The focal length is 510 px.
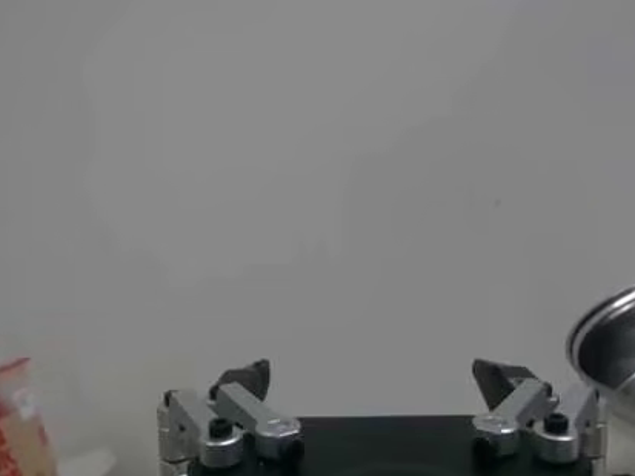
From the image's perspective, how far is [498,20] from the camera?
1.892ft

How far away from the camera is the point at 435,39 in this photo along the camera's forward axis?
584mm

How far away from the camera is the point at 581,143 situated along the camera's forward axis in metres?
0.58

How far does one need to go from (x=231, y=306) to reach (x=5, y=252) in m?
0.29

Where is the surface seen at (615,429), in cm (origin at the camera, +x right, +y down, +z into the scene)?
(18.4, 11.8, 29.6)

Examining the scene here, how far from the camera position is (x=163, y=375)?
639 millimetres

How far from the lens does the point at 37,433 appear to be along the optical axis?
534mm

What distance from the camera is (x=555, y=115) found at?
0.58 meters

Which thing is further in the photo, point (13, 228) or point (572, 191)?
point (13, 228)

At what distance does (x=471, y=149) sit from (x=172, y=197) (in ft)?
1.19

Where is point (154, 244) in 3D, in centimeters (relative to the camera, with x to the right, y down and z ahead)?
(-19.8, 0.9, 62.8)

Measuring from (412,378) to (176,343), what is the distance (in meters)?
0.30

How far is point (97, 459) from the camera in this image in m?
0.61

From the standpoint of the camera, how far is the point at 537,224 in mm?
593

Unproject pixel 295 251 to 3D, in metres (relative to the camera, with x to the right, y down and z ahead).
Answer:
(-0.025, 0.016, 0.616)

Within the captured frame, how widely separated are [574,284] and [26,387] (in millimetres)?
628

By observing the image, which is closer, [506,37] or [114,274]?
[506,37]

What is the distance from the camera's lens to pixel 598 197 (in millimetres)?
586

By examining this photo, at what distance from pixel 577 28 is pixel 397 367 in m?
0.45

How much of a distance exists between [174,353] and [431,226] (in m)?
0.35
